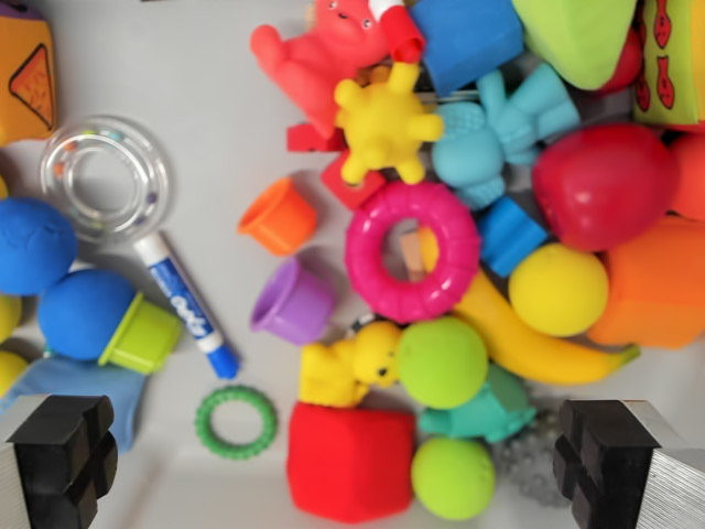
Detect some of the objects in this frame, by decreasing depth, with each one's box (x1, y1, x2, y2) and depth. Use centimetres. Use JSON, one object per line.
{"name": "green beaded ring", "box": [195, 386, 278, 461], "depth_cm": 43.4}
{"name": "green ball", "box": [412, 438, 496, 521], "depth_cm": 39.9}
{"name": "red block", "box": [288, 403, 415, 523], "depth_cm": 39.1}
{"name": "blue dry-erase marker", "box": [134, 233, 239, 379], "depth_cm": 38.9}
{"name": "yellow toy banana", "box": [419, 229, 640, 386], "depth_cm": 38.7}
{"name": "clear ring rattle", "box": [41, 117, 170, 244], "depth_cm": 38.0}
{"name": "purple toy cup", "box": [251, 258, 335, 346], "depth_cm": 36.3}
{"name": "blue ball", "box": [39, 269, 137, 360], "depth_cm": 36.2}
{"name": "red block", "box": [322, 150, 387, 210], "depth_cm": 36.1}
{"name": "orange toy cup", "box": [589, 216, 705, 349], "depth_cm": 35.9}
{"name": "orange toy cup", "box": [238, 177, 317, 256], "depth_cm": 35.4}
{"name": "magenta ring toy", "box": [346, 182, 480, 324], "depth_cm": 35.1}
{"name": "red block", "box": [286, 123, 347, 152], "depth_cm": 35.1}
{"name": "green ball", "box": [399, 317, 488, 410], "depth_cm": 34.9}
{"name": "blue ball", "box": [0, 198, 78, 295], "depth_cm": 34.1}
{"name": "red toy apple", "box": [533, 123, 680, 252], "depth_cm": 32.0}
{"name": "yellow spiky toy", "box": [335, 63, 444, 185], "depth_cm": 31.8}

